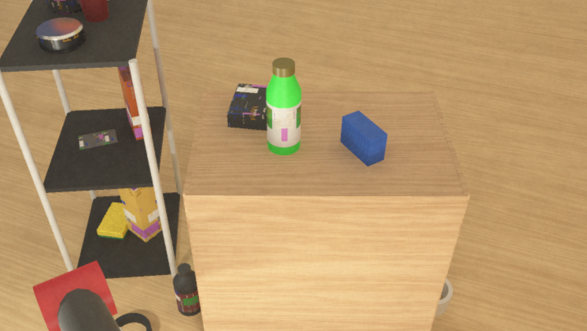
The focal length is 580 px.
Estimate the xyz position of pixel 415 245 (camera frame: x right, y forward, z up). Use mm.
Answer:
(176, 833, -115)

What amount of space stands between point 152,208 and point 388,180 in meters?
0.831

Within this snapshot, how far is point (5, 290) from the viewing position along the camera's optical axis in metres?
1.385

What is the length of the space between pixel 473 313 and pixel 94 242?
0.965 meters

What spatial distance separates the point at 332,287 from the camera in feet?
2.934

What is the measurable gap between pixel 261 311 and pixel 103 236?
72.9 centimetres

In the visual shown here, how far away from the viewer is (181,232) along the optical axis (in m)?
1.539

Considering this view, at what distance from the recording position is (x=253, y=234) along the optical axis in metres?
0.816

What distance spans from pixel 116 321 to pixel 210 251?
1.910 feet

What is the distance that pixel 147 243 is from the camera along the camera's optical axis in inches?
58.85

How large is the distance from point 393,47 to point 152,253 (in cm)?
133.6

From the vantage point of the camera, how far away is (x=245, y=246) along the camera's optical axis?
2.729 feet

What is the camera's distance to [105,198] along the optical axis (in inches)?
63.87

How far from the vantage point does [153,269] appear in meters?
1.429

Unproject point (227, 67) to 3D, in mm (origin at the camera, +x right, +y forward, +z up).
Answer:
(-254, 2194, 374)

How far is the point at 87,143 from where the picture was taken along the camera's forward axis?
52.49 inches

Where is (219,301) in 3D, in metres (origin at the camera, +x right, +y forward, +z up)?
(-0.118, 0.917, -0.218)
